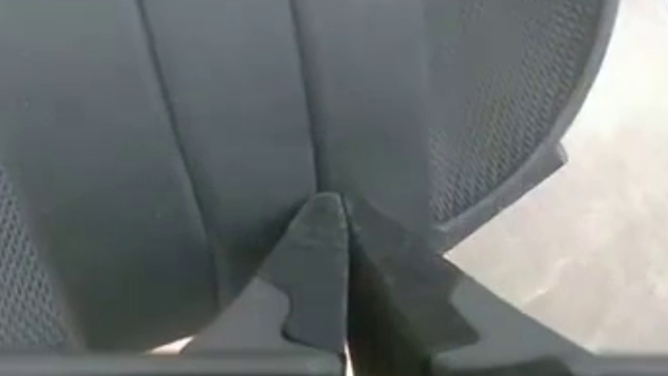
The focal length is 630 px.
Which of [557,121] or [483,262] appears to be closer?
[557,121]

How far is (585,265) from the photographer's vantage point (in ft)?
4.948

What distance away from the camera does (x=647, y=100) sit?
1.554m

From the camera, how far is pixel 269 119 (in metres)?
0.107

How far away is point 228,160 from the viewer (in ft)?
0.351

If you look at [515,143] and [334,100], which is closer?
[334,100]

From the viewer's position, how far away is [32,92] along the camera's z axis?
0.305ft

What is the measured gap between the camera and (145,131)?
10.1 centimetres

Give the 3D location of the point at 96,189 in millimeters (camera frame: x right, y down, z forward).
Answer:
(-39, 0, 102)

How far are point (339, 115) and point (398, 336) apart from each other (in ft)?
0.166

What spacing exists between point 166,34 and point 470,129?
0.227ft

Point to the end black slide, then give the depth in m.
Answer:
(137, 76), 0.097 m

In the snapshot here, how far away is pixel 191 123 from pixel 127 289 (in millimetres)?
33

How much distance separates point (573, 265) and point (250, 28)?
4.941ft

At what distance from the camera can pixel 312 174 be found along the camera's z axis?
11.3cm

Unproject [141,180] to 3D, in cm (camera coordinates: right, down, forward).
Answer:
(-3.2, -0.1, 10.4)

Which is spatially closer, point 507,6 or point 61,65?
point 61,65

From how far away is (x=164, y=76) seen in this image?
0.099 metres
